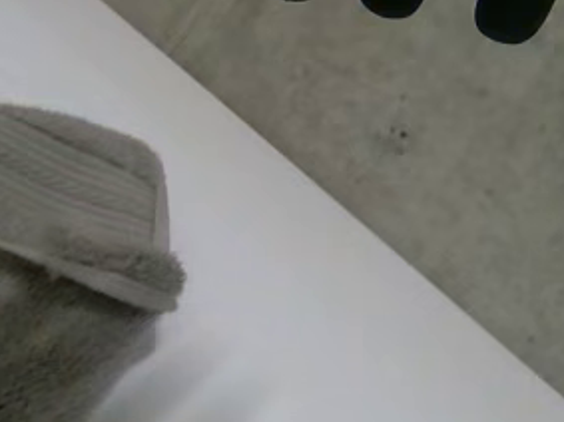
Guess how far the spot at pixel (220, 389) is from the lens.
Approx. 33.1 cm.

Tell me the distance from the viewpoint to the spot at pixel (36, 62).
Approx. 48.7 cm.

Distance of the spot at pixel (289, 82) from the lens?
Approx. 69.3 cm.

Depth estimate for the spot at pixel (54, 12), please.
Approx. 59.7 cm.

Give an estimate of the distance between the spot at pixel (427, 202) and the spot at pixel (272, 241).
Approx. 21.0 cm.

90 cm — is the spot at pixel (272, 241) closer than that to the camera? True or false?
True.

